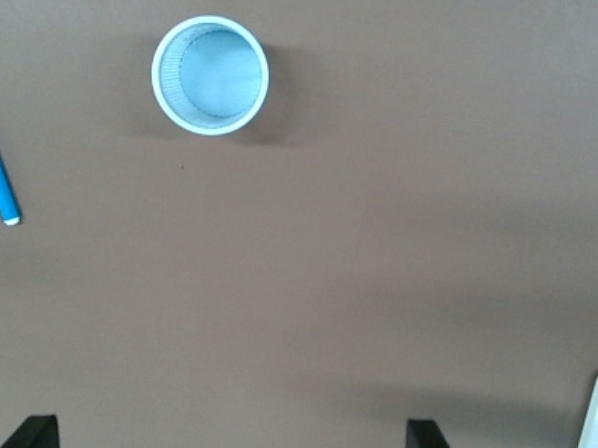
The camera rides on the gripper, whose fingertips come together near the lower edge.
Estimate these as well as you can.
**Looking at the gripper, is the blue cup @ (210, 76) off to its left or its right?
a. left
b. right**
a

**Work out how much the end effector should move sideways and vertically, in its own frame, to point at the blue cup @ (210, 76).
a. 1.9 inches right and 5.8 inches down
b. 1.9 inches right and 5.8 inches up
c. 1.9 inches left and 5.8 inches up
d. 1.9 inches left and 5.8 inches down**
c

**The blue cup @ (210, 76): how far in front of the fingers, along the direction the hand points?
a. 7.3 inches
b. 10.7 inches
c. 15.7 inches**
c

